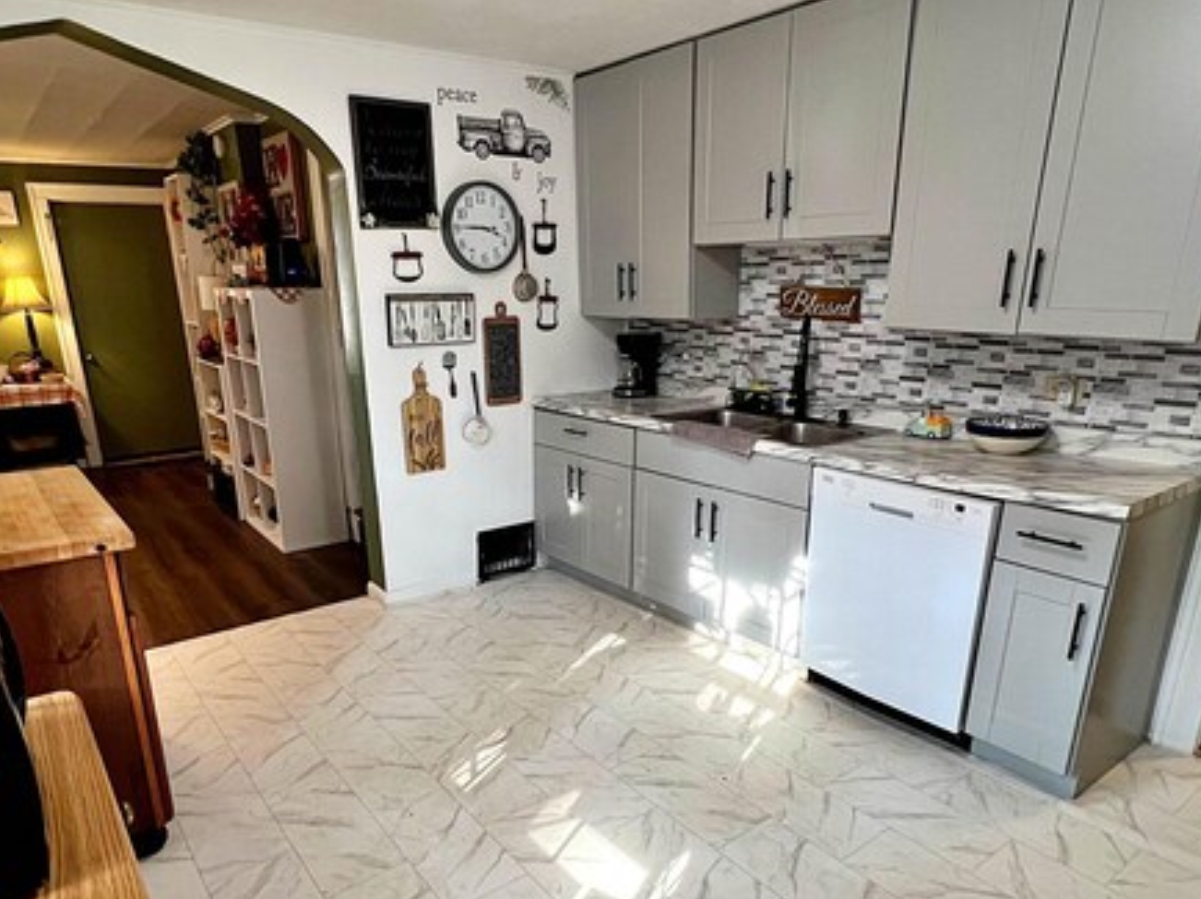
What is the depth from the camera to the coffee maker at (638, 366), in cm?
389.1
